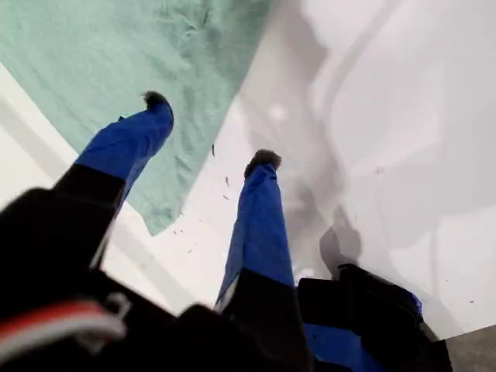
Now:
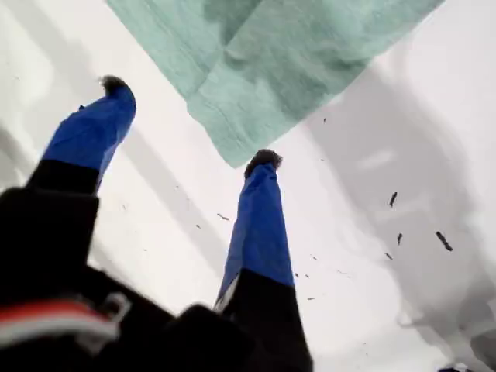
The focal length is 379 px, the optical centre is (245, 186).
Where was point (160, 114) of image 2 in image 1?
[33, 104]
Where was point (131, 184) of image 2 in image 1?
[24, 174]
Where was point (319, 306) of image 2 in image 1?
[194, 251]
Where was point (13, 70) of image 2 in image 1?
out of view
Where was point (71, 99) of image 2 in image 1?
out of view
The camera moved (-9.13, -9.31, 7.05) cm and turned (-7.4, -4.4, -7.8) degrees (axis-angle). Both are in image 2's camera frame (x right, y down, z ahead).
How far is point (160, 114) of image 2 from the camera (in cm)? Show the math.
Match in image 1: (33, 104)
Lens distortion: small
Without the rotation = (33, 104) rotated by (7.4, 4.4, 7.8) degrees = (78, 29)
Disparity in y = 29 − 114 = -85 px
Pixels from centre = 29 − 186 = -157 px
Depth = (focal length × move down − pixels from centre × move ahead) ÷ disparity = (379 × (-9.31) − (-157) × 7.05) ÷ (-85) = (-3528.49 − (-1106.85)) ÷ (-85) = -2421.64 ÷ (-85) = 28.5 cm
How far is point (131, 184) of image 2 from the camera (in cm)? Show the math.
Match in image 1: (24, 174)
Lens distortion: small
Without the rotation = (24, 174) rotated by (7.4, 4.4, 7.8) degrees = (65, 99)
Disparity in y = 99 − 184 = -85 px
Pixels from centre = 99 − 186 = -87 px
Depth = (focal length × move down − pixels from centre × move ahead) ÷ disparity = (379 × (-9.31) − (-87) × 7.05) ÷ (-85) = (-3528.49 − (-613.35)) ÷ (-85) = -2915.14 ÷ (-85) = 34.3 cm
